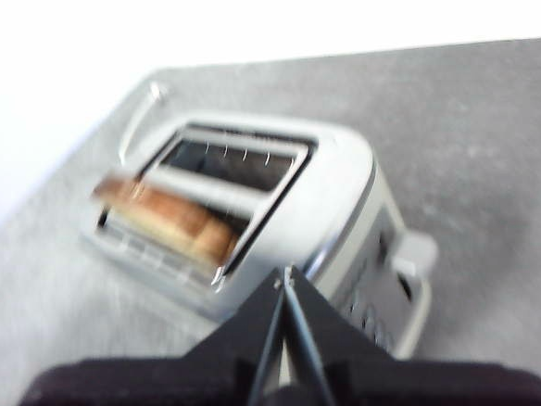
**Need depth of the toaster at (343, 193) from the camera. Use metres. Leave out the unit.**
0.238

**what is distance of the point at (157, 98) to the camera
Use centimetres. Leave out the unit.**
91.6

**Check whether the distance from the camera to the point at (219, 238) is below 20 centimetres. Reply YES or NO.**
NO

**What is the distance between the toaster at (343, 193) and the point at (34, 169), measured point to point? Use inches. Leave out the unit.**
34.3

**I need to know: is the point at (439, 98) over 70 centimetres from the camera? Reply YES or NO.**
NO

